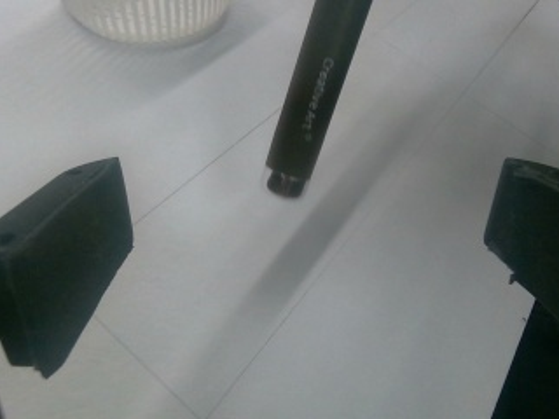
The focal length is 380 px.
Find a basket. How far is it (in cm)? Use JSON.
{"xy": [147, 18], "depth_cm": 24.4}
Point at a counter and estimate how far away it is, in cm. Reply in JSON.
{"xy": [203, 288], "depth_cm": 19.1}
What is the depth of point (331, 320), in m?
0.196
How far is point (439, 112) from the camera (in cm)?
29.6
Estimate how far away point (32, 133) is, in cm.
21.6
